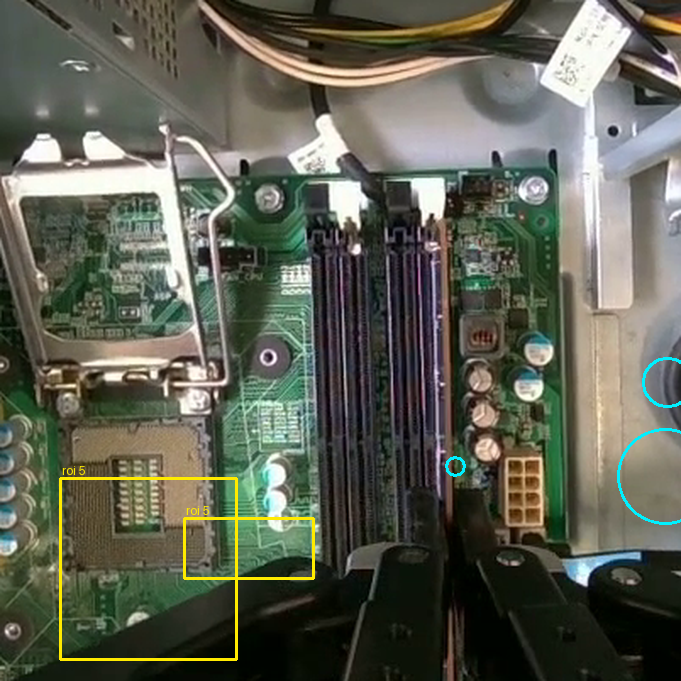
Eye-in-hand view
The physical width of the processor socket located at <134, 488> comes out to 1.6 in.
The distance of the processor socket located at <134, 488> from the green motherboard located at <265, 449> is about 1.5 in.
